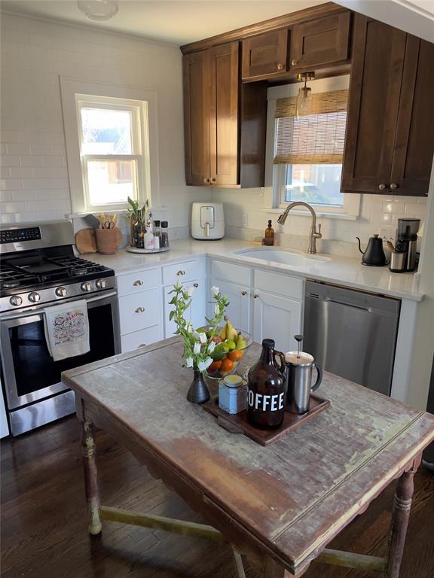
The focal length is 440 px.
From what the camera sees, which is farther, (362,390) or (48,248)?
(48,248)

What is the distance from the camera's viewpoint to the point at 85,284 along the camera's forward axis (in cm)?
276

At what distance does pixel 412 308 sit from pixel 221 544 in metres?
1.51

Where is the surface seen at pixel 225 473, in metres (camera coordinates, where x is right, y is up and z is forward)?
(0.02, -0.50, 1.18)

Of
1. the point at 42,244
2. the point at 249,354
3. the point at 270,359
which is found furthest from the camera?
the point at 42,244

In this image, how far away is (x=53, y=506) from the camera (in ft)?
6.91

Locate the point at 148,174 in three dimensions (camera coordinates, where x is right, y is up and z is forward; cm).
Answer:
(-59, 98, 375)

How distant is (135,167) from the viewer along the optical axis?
3723 mm

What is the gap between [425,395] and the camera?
2.40 meters

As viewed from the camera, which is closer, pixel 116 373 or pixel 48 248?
pixel 116 373

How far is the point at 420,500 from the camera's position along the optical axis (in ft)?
7.07

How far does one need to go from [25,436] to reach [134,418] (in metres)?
1.60

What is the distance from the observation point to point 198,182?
388cm

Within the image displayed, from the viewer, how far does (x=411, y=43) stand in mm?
2340

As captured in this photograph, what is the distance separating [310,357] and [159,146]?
9.42ft

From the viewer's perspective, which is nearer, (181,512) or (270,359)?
(270,359)

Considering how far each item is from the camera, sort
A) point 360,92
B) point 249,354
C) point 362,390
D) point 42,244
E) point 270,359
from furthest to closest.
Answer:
1. point 42,244
2. point 360,92
3. point 249,354
4. point 362,390
5. point 270,359

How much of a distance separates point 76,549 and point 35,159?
2.45 meters

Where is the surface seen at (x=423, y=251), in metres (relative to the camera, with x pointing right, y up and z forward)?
(1.10, 0.20, 2.32)

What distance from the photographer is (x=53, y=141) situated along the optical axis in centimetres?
314

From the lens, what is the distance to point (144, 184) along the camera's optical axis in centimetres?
379

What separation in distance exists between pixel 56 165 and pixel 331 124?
2.02 metres

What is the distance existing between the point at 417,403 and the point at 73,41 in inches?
130
